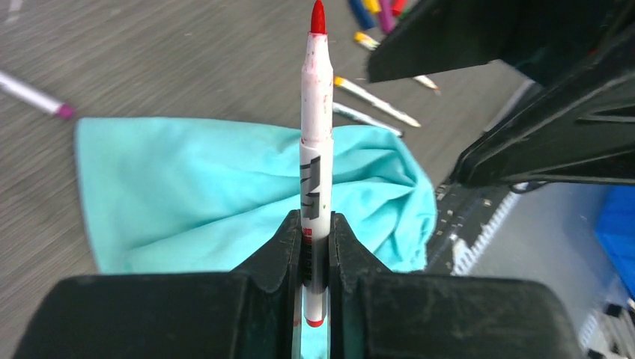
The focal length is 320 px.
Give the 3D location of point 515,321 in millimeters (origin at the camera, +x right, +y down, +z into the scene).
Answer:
(19, 14, 31)

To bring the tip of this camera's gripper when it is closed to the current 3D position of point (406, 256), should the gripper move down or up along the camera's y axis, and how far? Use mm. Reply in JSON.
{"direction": "down", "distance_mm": 64}

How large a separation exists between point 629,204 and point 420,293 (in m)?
0.817

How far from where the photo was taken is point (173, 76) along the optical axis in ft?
0.894

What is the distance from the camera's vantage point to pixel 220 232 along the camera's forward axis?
0.268 meters

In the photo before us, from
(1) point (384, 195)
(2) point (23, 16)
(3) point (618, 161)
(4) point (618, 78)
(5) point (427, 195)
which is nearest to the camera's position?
(4) point (618, 78)

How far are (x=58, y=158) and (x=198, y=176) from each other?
0.099 m

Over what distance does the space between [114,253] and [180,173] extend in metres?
0.078

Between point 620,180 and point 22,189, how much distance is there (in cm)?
33.2

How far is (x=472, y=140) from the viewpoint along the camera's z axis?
1.499 ft

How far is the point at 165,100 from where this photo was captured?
0.270 metres

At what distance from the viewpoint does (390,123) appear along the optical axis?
0.384 m

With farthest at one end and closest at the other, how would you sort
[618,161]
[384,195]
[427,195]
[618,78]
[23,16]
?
[427,195] > [384,195] > [23,16] > [618,161] > [618,78]

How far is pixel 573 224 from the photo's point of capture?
58.9 cm

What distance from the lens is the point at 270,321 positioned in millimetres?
53

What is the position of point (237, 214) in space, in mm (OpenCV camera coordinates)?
(-72, 29, 289)

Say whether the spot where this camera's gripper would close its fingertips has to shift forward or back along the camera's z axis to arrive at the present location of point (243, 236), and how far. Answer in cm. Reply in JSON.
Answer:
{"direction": "forward", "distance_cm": 12.4}

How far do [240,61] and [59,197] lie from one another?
0.183 meters

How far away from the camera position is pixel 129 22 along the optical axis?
257 millimetres

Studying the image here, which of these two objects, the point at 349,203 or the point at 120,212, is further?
the point at 349,203

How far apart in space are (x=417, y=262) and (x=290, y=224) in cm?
31.5

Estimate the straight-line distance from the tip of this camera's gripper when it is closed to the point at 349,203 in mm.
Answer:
170

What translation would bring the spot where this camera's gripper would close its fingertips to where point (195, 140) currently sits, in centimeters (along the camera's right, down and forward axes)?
(-9.5, -5.1, 10.9)

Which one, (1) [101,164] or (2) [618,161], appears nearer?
(2) [618,161]

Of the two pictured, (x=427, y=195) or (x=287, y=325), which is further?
(x=427, y=195)

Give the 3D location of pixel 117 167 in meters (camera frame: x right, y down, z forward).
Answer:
(-0.153, -0.011, 0.245)

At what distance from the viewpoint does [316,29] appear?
0.246 feet
